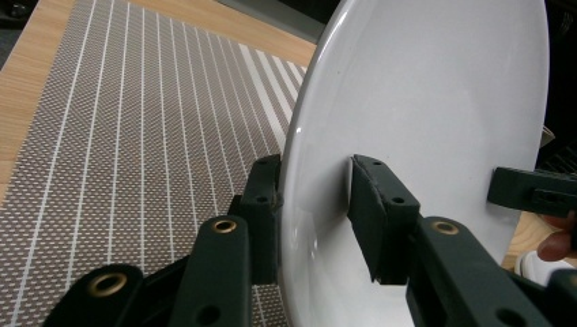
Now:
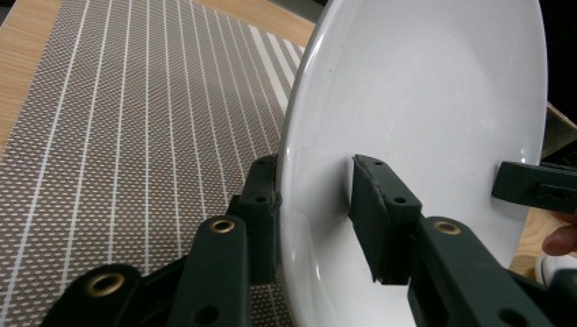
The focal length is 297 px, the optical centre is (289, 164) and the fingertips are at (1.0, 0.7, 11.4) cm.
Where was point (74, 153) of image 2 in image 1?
[76, 167]
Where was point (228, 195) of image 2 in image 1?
[218, 207]
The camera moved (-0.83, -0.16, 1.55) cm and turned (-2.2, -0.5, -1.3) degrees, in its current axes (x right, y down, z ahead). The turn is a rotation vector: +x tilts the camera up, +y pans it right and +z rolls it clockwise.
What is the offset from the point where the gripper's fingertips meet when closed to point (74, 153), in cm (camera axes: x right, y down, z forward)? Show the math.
In image 1: (76, 167)
Lens distortion: small
With the camera's turn undone = (76, 167) rotated by (2.2, 0.5, 1.3) degrees = (80, 151)
Disparity in x = 80 − 74 = 6 px, too small to triangulate
Estimated depth ≈ 13.0 cm
Right of the camera = (x − centre x) × depth / focal length = (74 − 289) × 13.0 / 297 = -9.4 cm
Down from the camera = (y − centre y) × depth / focal length = (153 − 164) × 13.0 / 297 = -0.5 cm
From the fingertips = (right, down, depth) − fingertips = (-9.4, -0.5, 13.0) − (1.0, 0.7, 11.4) = (-10.4, -1.2, 1.6) cm
Is that point where the fingertips would close? no
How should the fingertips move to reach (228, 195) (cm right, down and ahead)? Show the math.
In image 1: (218, 207)
Lens distortion: small
With the camera's turn undone = (218, 207) rotated by (2.2, 0.5, 1.3) degrees = (220, 194)
Disparity in x = 220 − 228 = -8 px, too small to triangulate
Estimated depth ≈ 15.8 cm
Right of the camera = (x − centre x) × depth / focal length = (228 − 289) × 15.8 / 297 = -3.2 cm
Down from the camera = (y − centre y) × depth / focal length = (195 − 164) × 15.8 / 297 = 1.6 cm
From the fingertips = (right, down, depth) − fingertips = (-3.2, 1.6, 15.8) − (1.0, 0.7, 11.4) = (-4.2, 0.9, 4.4) cm
Is that point where the fingertips would close? no
